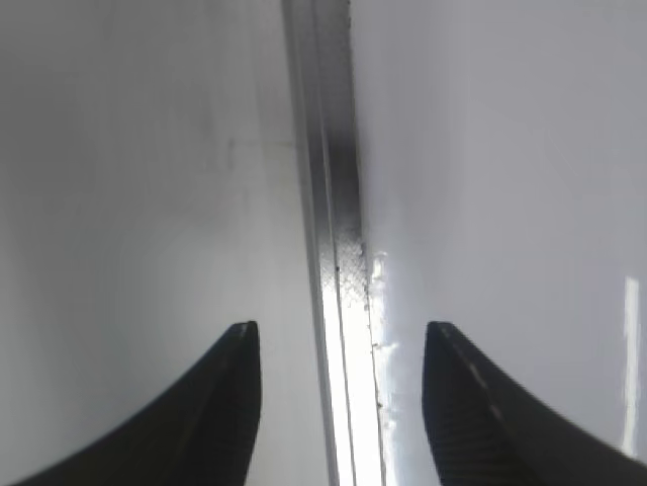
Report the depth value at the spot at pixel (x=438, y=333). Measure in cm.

11.2 centimeters.

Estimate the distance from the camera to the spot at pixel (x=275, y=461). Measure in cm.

18.6 centimeters.

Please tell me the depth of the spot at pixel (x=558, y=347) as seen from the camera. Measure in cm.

18.7 centimeters.

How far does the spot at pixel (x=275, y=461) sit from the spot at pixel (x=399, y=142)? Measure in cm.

12.5 centimeters.

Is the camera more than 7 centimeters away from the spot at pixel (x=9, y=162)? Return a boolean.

True

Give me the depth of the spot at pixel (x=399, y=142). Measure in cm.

16.6 centimeters.

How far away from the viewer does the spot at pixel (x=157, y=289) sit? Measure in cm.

16.8 centimeters.

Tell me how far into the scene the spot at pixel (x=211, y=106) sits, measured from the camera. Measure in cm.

15.9 centimeters.

